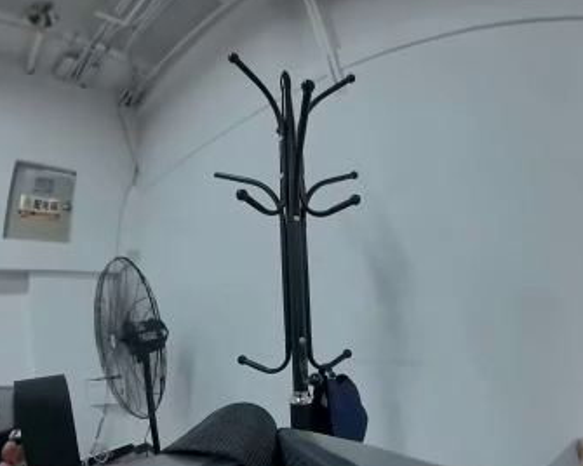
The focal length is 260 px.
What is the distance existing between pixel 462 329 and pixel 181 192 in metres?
1.851

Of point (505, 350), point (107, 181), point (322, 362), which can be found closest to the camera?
point (505, 350)

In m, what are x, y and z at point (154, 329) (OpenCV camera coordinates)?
(-0.771, 0.513, 1.275)

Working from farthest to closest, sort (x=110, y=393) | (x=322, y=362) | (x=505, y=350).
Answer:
(x=110, y=393) > (x=322, y=362) > (x=505, y=350)

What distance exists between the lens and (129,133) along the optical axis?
2.561 m

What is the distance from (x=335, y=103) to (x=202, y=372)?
63.59 inches

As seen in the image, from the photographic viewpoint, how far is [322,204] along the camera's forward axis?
114.3 centimetres

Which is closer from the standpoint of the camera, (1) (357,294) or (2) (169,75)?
(1) (357,294)

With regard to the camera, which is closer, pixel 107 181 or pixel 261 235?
pixel 261 235

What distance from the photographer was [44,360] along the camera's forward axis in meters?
1.394

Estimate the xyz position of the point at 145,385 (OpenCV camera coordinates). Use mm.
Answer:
(-844, 839, 1193)

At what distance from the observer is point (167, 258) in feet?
5.873

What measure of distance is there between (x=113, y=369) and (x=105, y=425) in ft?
3.796

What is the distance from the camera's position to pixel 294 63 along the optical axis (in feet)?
4.829

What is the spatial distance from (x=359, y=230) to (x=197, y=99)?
1.767 meters

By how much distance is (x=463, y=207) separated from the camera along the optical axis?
2.733ft

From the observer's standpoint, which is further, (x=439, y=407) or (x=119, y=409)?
(x=119, y=409)

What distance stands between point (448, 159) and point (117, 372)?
1.900 m

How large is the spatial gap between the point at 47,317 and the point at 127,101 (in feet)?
7.779

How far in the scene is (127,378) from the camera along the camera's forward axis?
119.1 cm

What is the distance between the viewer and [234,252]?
54.89 inches

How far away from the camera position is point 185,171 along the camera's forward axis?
1891 mm

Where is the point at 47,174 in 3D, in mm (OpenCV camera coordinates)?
(-2077, -637, 1807)
